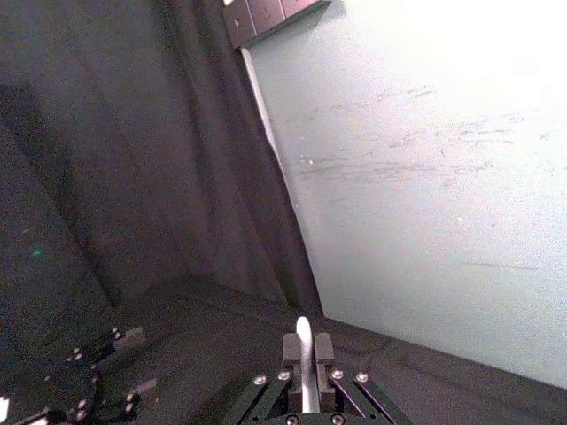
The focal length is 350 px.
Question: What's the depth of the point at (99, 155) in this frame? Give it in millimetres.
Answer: I'd say 744mm.

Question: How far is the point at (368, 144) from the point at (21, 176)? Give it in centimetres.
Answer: Best guess: 67.9cm.

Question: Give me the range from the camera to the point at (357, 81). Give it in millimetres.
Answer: 669mm, roughly.

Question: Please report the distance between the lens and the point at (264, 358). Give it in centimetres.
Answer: Roughly 48.8cm.

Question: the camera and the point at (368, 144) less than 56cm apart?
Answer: no

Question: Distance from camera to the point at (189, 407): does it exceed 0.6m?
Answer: no

